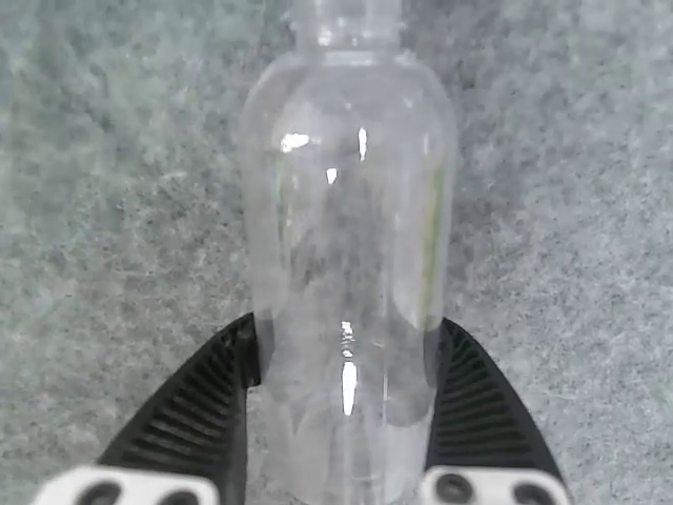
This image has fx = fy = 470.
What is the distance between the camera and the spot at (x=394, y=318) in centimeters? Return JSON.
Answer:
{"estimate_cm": 13.1}
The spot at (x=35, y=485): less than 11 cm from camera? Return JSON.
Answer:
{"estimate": false}
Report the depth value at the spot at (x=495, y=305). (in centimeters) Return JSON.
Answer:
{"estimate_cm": 14.7}
